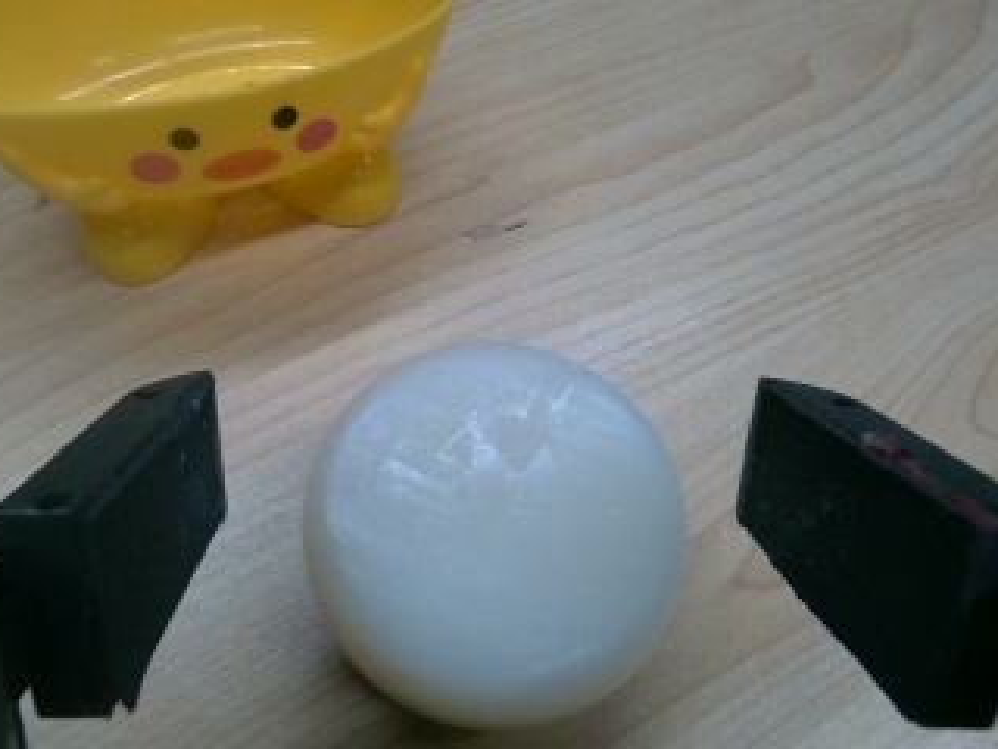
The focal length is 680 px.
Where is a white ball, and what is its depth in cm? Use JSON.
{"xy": [497, 528], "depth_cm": 10.7}
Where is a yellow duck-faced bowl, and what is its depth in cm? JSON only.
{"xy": [173, 107], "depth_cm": 13.2}
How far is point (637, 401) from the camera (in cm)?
16.3
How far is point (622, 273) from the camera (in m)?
0.185
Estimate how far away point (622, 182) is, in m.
0.204
